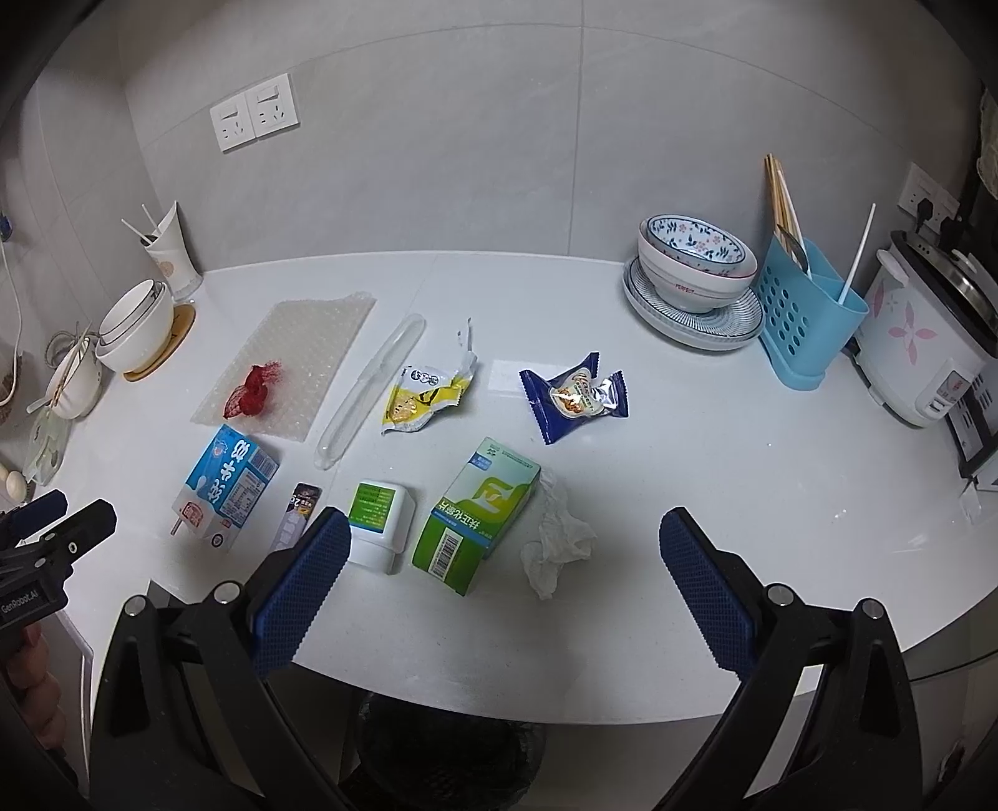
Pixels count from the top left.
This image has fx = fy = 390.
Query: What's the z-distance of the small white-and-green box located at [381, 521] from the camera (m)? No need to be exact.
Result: 0.26 m.
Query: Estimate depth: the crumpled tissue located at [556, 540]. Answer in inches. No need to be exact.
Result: 11 in.
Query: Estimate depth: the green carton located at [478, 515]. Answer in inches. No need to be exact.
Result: 10 in.
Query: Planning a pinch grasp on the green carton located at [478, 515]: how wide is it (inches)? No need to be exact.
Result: 2 in.
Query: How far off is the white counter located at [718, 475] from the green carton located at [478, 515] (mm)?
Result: 224 mm.
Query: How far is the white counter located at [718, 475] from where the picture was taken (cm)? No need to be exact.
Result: 32 cm.
